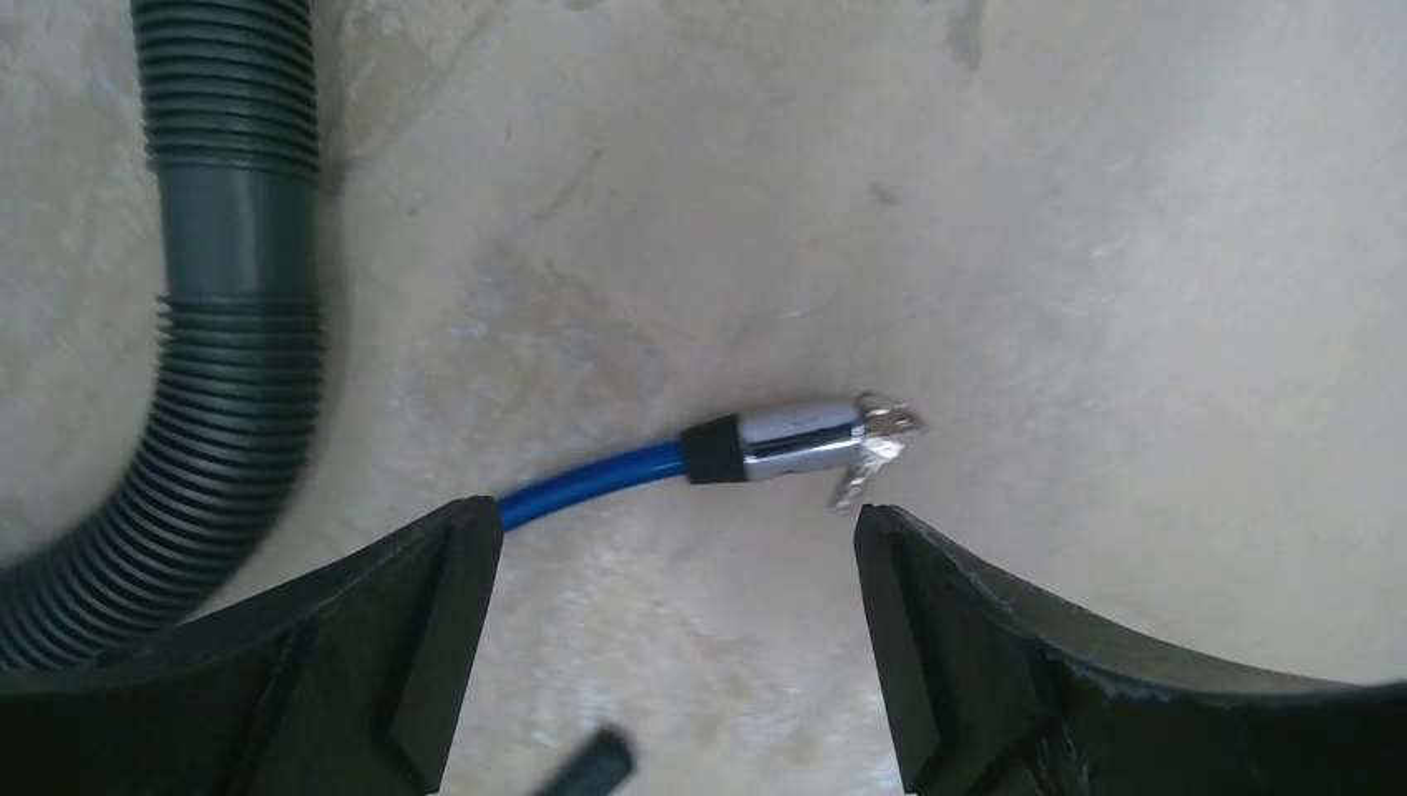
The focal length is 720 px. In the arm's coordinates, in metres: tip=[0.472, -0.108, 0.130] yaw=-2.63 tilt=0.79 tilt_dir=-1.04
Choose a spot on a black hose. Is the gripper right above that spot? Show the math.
Black hose: at (133, 567)
Where the gripper would land: (694, 459)
Offset right in the picture ≈ -0.175 m
Offset up in the picture ≈ -0.034 m
Picture right, in the arm's axes = (cos(yaw), sin(yaw)) = (cos(-2.63), sin(-2.63)) = (-0.872, -0.490)
Picture up, in the arm's axes = (-sin(yaw), cos(yaw)) = (0.490, -0.872)
Move = offset right · picture right + offset up · picture up = -0.175 · (-0.872, -0.490) + (-0.034) · (0.490, -0.872) = (0.136, 0.115) m
Target = tip + move = (0.472, -0.108) + (0.136, 0.115) = (0.608, 0.007) m
Length of the move = √(0.136² + 0.115²) = 0.178 m
Lined up (within 0.02 m)? 0.178 ≥ 0.02, so no
